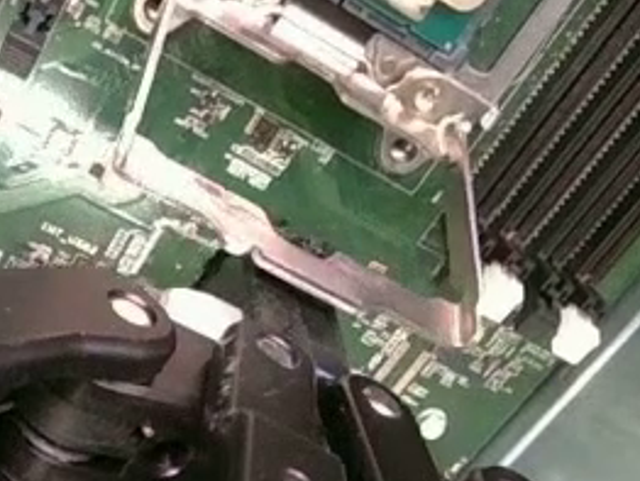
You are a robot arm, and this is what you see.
the spot at x=6, y=50 depth: 18.3 cm
distance the spot at x=6, y=50 to the spot at x=360, y=352: 10.0 cm
the spot at x=323, y=379 camera distance: 13.3 cm
3D distance between the spot at x=387, y=423 and the spot at x=416, y=30: 8.6 cm
farther from viewpoint the spot at x=360, y=352 vs the spot at x=221, y=289: The spot at x=360, y=352
